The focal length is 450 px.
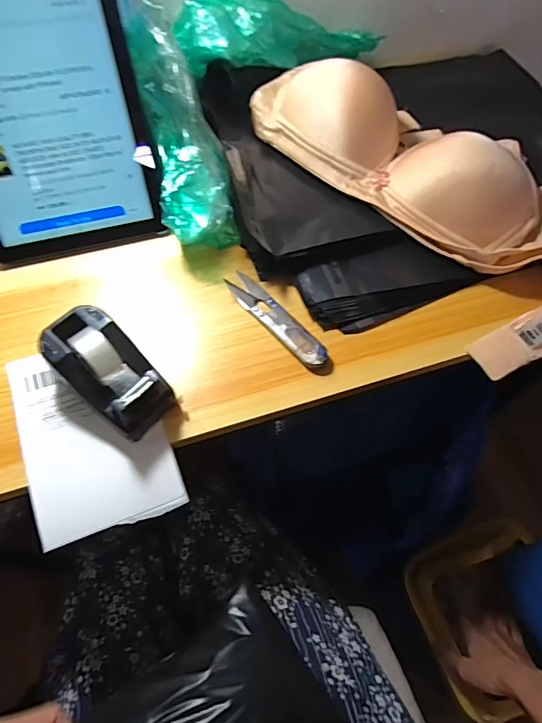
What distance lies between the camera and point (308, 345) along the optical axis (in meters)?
0.381

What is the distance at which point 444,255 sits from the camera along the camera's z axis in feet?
1.396

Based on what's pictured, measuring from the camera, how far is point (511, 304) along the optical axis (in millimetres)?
419

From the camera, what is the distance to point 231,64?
1.399 feet

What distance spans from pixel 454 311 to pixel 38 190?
382 millimetres

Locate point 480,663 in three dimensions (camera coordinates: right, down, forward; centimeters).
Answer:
(23.7, 34.1, 51.4)

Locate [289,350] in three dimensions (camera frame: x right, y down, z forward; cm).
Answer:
(1.5, -0.9, 38.5)

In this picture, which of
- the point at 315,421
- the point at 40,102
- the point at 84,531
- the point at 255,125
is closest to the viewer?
the point at 84,531

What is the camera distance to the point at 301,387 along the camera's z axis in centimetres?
36.8

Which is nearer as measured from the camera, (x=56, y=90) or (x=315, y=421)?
(x=56, y=90)

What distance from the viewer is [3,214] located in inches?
15.15

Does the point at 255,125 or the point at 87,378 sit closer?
the point at 87,378

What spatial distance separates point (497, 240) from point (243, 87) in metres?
0.290

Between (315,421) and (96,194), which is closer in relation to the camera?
(96,194)

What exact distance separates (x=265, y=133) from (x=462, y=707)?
2.421 feet

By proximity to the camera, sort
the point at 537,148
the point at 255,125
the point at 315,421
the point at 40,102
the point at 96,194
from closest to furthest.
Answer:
the point at 40,102 → the point at 96,194 → the point at 255,125 → the point at 537,148 → the point at 315,421

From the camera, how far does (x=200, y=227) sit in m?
0.402

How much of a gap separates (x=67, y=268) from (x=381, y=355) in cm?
29.6

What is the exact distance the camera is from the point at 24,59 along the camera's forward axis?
1.101ft

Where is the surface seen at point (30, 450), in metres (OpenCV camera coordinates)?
(-0.177, 0.066, 0.332)

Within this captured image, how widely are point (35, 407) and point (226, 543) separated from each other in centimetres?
24.0

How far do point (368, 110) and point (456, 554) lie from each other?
562mm

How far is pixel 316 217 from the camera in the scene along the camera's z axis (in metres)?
0.430
